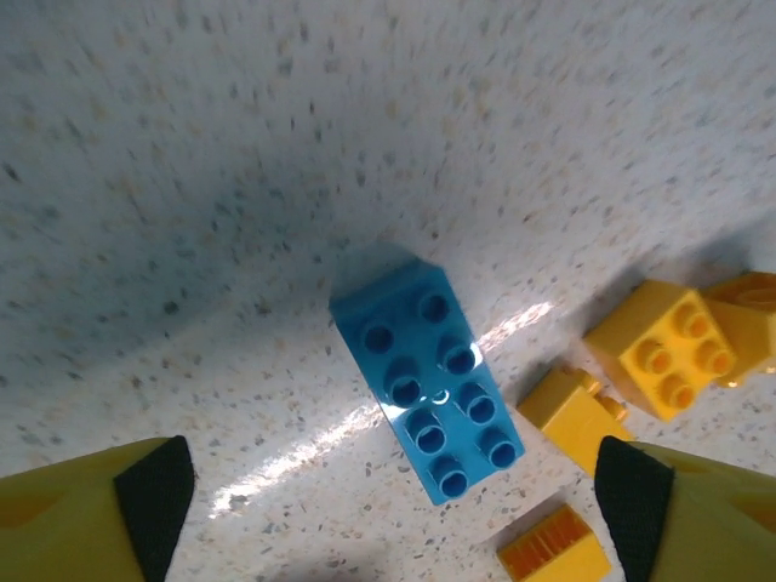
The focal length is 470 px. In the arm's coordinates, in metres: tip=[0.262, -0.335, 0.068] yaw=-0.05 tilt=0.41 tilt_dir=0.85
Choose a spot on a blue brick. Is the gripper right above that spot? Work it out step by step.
Blue brick: at (403, 326)
Where the gripper would land: (350, 378)
Error right in the image ≈ 0.011 m
Error up in the image ≈ 0.020 m
Image right, in the arm's axes = (cos(yaw), sin(yaw)) = (cos(-0.05), sin(-0.05)) = (0.999, -0.050)
Image up, in the arm's axes = (-sin(yaw), cos(yaw)) = (0.050, 0.999)
Move = error right × image right + error up × image up = 0.011 × (0.999, -0.050) + 0.020 × (0.050, 0.999) = (0.012, 0.019) m
New position = tip + move = (0.262, -0.335) + (0.012, 0.019) = (0.274, -0.316) m
Length of the move = √(0.012² + 0.019²) = 0.022 m
Lined up (within 0.02 m)? 0.022 ≥ 0.02, so no
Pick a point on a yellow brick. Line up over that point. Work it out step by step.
Yellow brick: at (661, 346)
Where the gripper would land: (350, 378)
Error right in the image ≈ 0.090 m
Error up in the image ≈ 0.010 m
Image right, in the arm's axes = (cos(yaw), sin(yaw)) = (cos(-0.05), sin(-0.05)) = (0.999, -0.050)
Image up, in the arm's axes = (-sin(yaw), cos(yaw)) = (0.050, 0.999)
Move = error right × image right + error up × image up = 0.090 × (0.999, -0.050) + 0.010 × (0.050, 0.999) = (0.090, 0.005) m
New position = tip + move = (0.262, -0.335) + (0.090, 0.005) = (0.352, -0.330) m
Length of the move = √(0.090² + 0.005²) = 0.090 m
Lined up before the move (within 0.02 m)? 0.090 ≥ 0.02, so no
